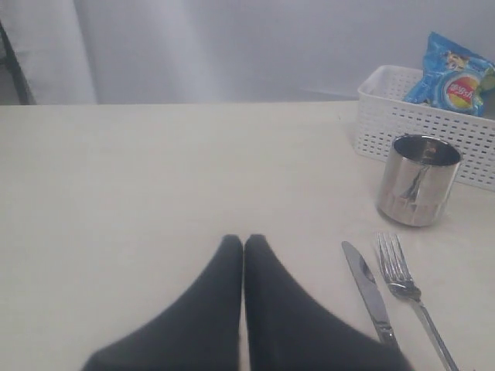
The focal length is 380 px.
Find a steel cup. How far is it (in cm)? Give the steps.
Position in the image: (418, 179)
Edges: (400, 223), (433, 136)
Apparent size = √((433 − 400)² + (223 − 136)²) = 93 px
Physical size ≈ 9.8 cm
Distance from the camera = focal length × physical size ÷ apparent size = 380 × 9.8 ÷ 93 = 40.0 cm
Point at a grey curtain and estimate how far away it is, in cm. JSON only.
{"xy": [232, 46], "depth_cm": 83.7}
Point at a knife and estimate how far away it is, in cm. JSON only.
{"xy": [367, 290], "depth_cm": 33.6}
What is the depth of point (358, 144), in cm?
52.1
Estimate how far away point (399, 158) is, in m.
0.382
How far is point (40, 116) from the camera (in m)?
0.614
